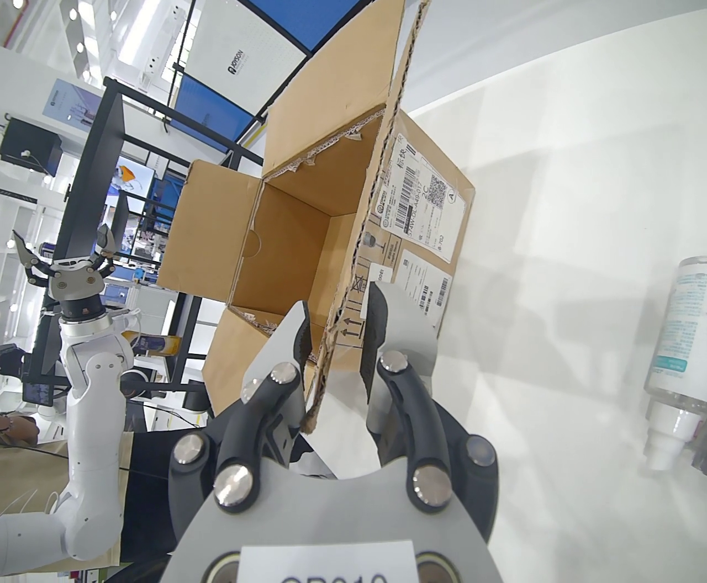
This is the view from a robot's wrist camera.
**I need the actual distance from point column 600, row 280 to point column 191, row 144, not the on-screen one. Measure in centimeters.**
Somewhere around 428.0 cm.

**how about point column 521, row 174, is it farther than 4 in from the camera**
yes

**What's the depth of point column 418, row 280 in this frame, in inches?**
Its depth is about 11.4 in.

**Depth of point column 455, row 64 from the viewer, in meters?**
It's 1.210 m away.

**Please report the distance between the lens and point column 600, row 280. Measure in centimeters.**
The camera is 21.3 cm from point column 600, row 280.

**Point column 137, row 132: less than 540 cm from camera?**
yes

